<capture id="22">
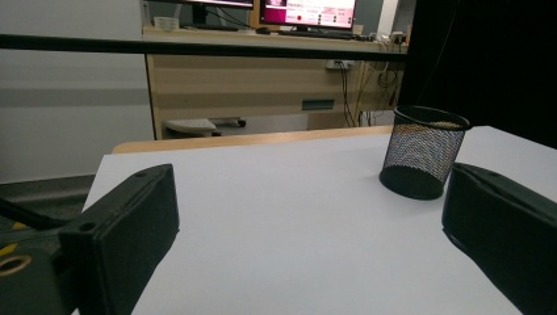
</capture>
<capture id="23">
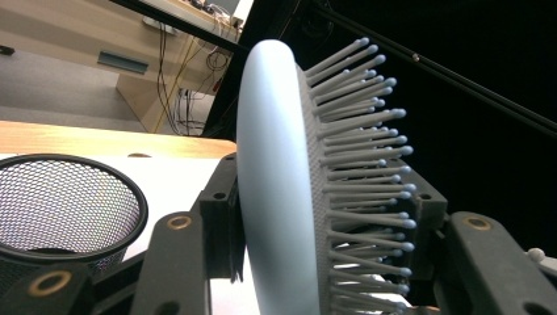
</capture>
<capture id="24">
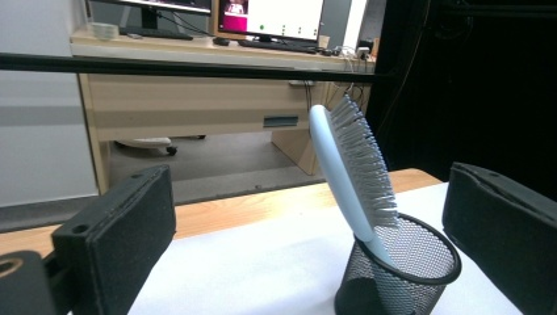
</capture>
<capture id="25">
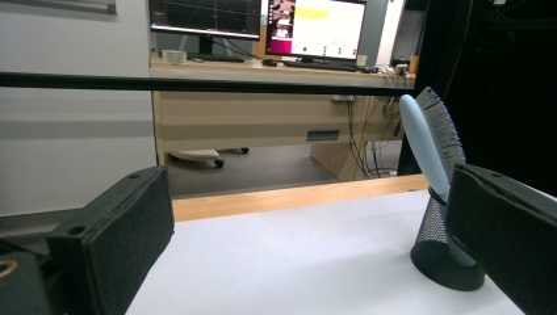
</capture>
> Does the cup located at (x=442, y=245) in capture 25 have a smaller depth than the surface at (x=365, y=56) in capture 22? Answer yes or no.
yes
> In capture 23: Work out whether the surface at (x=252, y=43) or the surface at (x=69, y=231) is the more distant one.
surface at (x=252, y=43)
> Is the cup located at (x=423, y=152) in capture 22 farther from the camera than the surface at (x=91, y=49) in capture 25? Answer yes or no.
no
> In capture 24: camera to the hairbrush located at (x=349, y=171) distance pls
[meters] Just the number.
0.19
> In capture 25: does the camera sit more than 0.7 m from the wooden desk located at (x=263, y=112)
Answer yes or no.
yes
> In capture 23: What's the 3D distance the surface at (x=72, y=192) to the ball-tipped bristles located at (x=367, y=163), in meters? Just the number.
0.20
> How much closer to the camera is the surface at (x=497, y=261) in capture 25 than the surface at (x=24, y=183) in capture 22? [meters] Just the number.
1.21
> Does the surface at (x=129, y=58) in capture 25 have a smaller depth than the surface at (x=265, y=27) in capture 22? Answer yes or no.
yes
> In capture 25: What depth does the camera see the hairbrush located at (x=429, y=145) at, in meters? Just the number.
0.28
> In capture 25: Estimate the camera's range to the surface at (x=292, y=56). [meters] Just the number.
1.76
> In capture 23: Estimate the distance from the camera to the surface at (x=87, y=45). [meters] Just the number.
1.18
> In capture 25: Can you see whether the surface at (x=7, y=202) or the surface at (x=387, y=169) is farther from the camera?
surface at (x=387, y=169)
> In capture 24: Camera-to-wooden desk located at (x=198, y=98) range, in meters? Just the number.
1.33
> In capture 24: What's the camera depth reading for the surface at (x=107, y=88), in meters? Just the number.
1.14
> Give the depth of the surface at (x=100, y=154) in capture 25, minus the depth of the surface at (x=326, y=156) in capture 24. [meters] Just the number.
1.07
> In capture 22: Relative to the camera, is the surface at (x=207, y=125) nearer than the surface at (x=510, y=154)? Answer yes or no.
no
